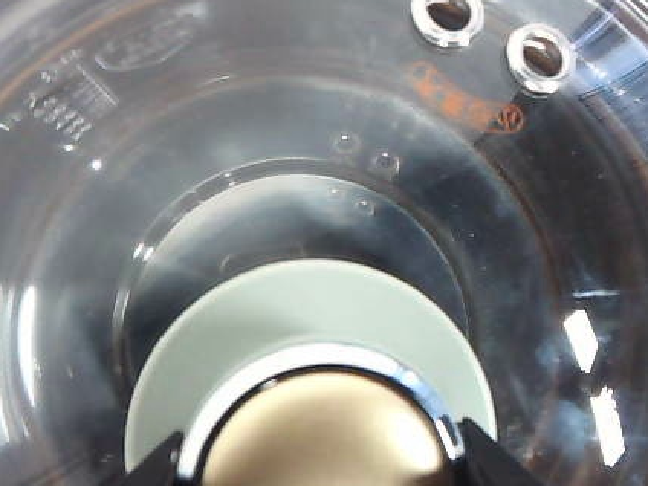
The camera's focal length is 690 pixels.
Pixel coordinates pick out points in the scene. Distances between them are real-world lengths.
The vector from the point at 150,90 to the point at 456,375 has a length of 12.1 cm.
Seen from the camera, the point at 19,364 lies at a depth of 21.5 cm.
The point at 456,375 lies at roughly 12.4 cm from the camera.
